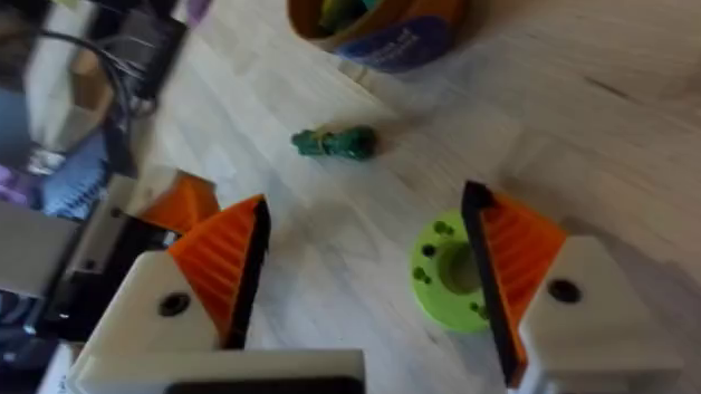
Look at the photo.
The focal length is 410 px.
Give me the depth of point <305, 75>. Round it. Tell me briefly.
51cm, roughly.
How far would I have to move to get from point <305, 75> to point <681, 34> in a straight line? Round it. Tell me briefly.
About 37cm.
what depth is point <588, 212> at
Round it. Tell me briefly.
I'd estimate 27cm.
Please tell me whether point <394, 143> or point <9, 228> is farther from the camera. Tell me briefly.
That would be point <394, 143>.
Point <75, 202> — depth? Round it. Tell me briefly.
I'd say 83cm.
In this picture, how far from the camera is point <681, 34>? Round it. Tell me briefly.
It's 26cm away.
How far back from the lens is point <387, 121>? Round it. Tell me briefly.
Point <387, 121> sits about 41cm away.
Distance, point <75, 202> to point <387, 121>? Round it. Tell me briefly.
Just about 73cm.
